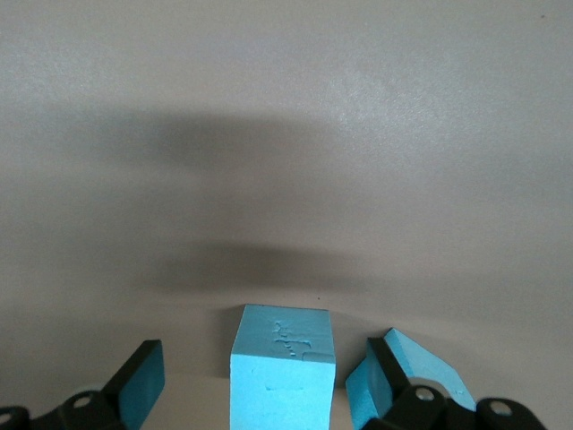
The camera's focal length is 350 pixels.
How far do I shift left or right to line up with the teal-blue foam cube at (283,362)? (in mm) Leave out the unit. Positive means right. Answer: +8
The teal-blue foam cube at (283,362) — how far ahead of the fingertips along the approach axis? (in mm) Leave out the unit. Answer: 35
